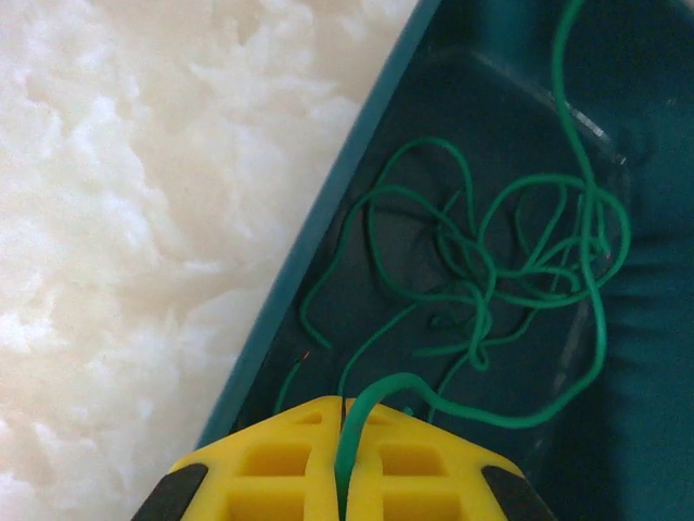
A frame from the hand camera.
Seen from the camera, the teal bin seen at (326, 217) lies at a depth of 10.8 centimetres.
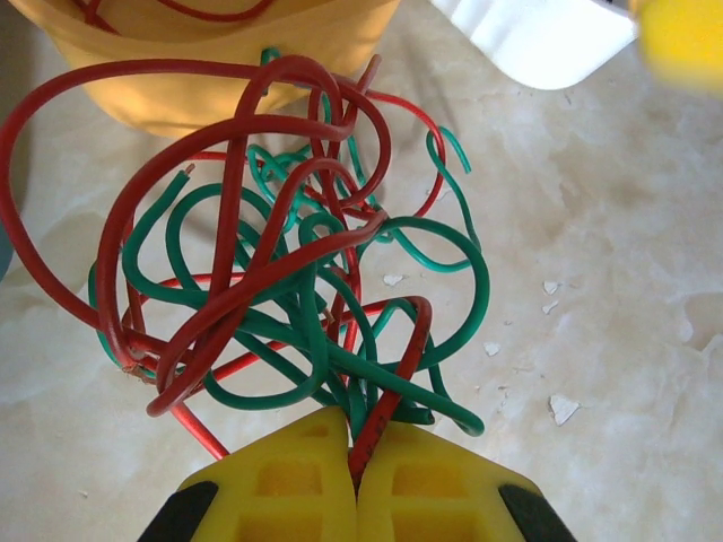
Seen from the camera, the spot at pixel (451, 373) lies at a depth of 19.2 centimetres.
